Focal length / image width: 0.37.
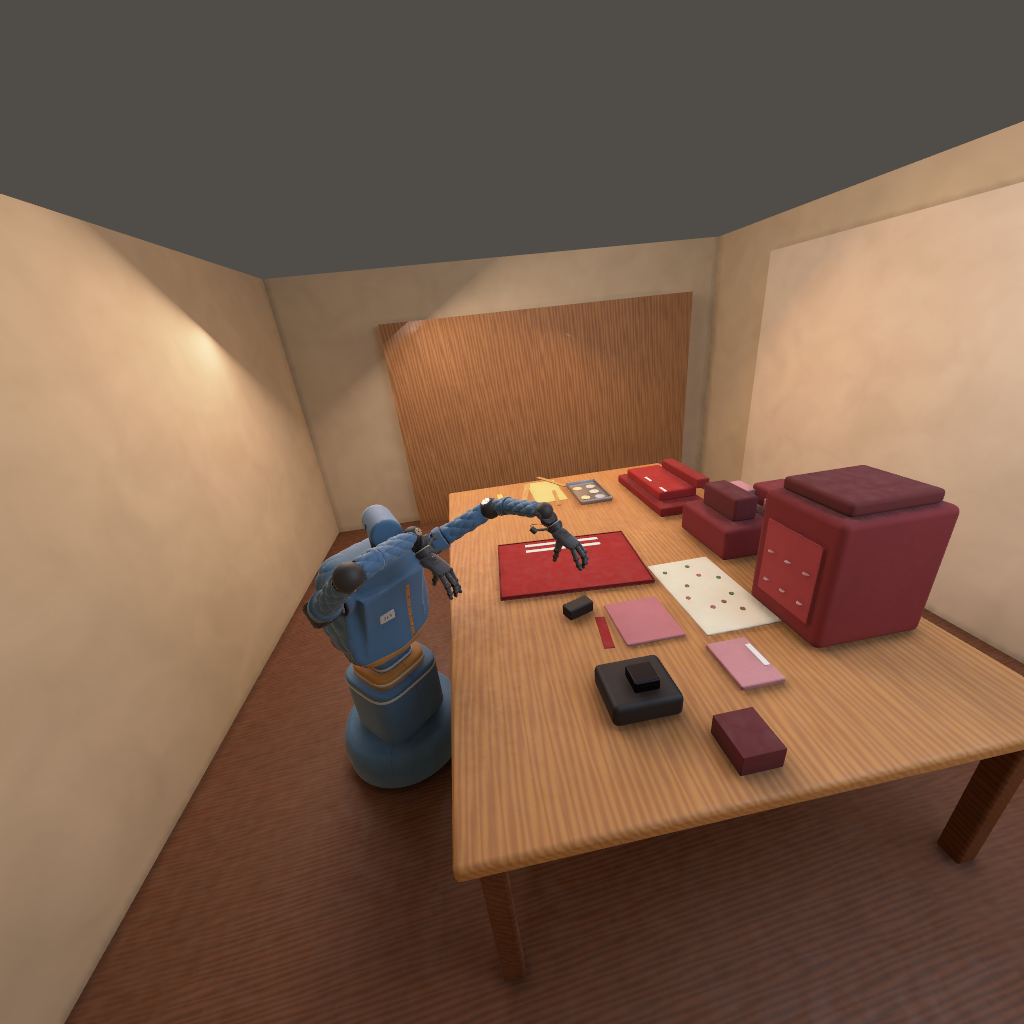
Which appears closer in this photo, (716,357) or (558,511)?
(558,511)

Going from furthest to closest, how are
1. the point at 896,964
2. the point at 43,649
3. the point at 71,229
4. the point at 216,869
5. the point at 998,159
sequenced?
1. the point at 998,159
2. the point at 71,229
3. the point at 216,869
4. the point at 43,649
5. the point at 896,964

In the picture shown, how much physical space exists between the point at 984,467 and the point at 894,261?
128.9 centimetres

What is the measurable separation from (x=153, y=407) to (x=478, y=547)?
1774mm

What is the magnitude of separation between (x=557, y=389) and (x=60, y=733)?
3929mm

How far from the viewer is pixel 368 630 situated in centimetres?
156.0

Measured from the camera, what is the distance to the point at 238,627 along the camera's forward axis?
245.0 centimetres

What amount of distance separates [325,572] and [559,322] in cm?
332.3

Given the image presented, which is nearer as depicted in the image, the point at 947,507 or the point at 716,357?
the point at 947,507

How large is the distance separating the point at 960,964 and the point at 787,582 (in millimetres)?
1151

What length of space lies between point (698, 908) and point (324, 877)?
1.350 meters

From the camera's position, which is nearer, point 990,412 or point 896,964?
point 896,964

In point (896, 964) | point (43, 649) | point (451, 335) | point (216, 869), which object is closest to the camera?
point (896, 964)

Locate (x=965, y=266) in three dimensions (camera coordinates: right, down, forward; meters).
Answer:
(2.315, -1.253, 2.087)

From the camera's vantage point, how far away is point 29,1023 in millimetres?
1186

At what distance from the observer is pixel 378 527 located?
1428 millimetres

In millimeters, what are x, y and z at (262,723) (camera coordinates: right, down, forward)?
(-1368, 1160, 2242)

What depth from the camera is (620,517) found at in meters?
2.493

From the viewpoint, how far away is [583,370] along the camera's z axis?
409.4cm

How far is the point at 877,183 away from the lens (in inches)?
97.59

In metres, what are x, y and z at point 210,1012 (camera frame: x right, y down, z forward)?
(-0.929, 1.543, 1.260)

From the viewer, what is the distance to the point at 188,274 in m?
2.488

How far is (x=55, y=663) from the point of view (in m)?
1.403
